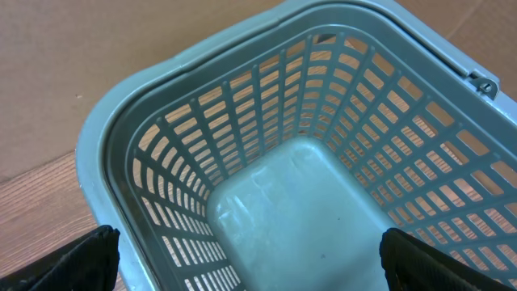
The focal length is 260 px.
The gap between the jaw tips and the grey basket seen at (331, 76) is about 10.1 inches.
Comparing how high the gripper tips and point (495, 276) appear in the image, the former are higher.
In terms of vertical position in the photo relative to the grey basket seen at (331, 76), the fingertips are further down.
